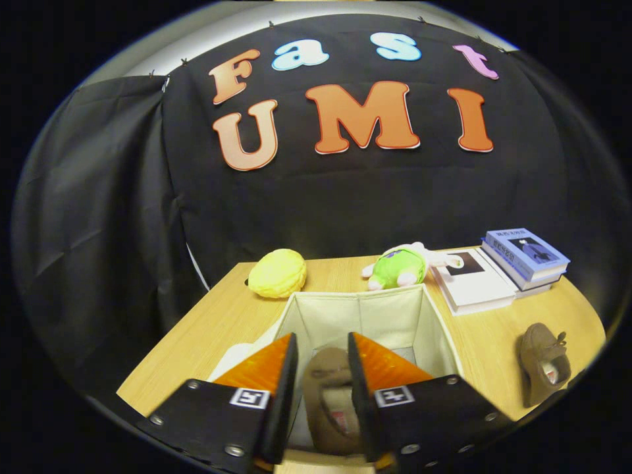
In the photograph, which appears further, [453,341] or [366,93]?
[366,93]

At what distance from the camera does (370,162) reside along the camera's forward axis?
2.183ft

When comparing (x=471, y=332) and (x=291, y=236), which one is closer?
(x=471, y=332)

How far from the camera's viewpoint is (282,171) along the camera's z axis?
0.733 meters

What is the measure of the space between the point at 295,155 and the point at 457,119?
60.9 cm

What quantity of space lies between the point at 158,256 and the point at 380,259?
89.9cm

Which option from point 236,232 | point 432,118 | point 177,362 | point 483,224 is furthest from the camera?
point 236,232

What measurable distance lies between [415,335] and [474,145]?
73.9cm

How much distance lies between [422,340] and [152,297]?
101.3cm

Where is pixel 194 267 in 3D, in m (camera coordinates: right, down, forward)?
(-0.614, 0.170, 0.958)

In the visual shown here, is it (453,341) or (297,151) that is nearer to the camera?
(453,341)

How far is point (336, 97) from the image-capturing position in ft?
1.924

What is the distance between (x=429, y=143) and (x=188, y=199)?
100.6 cm

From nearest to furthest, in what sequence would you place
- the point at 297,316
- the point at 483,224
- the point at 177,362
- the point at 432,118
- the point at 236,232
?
1. the point at 297,316
2. the point at 177,362
3. the point at 432,118
4. the point at 483,224
5. the point at 236,232

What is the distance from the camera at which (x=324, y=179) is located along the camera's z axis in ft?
2.358

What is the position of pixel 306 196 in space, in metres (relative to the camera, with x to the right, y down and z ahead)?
(-0.034, -0.165, 0.756)

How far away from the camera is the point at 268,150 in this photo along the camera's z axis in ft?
2.330

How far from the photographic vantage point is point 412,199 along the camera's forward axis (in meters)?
0.685

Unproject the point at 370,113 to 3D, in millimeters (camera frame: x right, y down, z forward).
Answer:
(178, -475, 592)

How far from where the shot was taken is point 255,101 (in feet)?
2.080

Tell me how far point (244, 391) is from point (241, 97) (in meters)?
0.938

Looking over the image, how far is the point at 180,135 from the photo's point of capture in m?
0.733

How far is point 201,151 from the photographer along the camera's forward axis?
75.0cm
